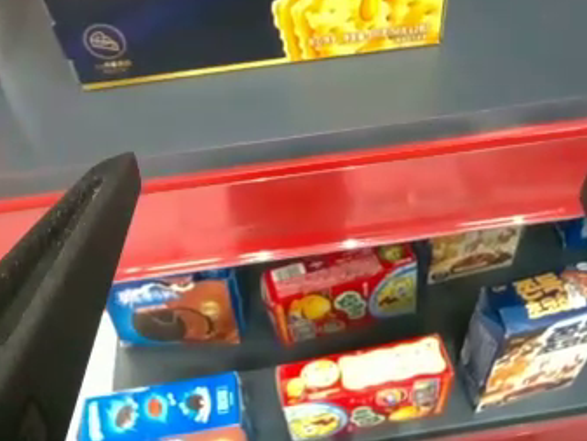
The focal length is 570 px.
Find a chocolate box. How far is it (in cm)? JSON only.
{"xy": [359, 389], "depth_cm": 45.9}
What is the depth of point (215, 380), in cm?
46.3
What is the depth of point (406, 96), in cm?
22.5
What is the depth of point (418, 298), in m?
0.60
